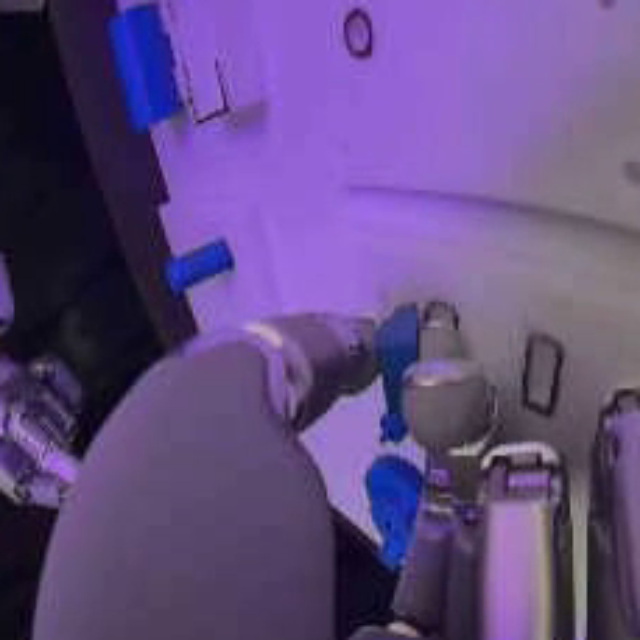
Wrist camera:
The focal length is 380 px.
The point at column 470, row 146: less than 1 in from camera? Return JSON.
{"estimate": false}
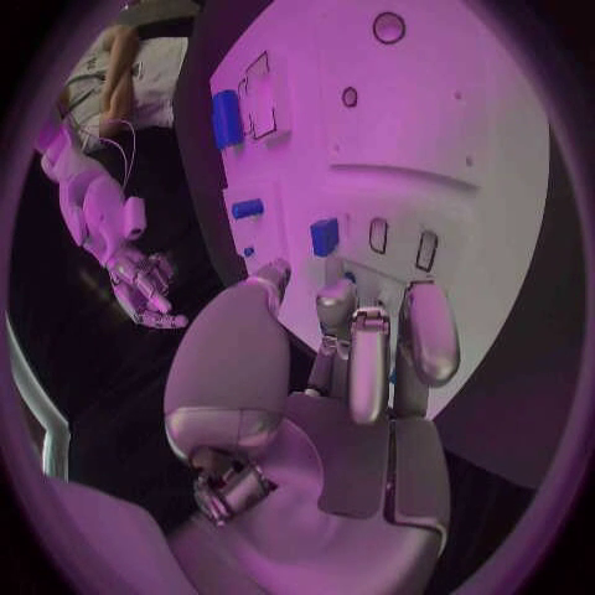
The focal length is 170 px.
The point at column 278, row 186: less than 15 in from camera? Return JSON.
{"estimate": true}
